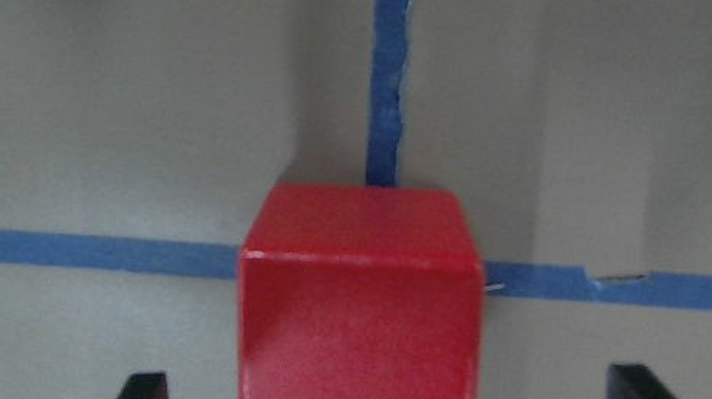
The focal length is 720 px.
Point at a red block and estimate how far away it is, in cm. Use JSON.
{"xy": [362, 279], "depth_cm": 14.7}
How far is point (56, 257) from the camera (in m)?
0.202
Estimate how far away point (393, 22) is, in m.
0.183
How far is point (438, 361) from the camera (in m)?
0.148
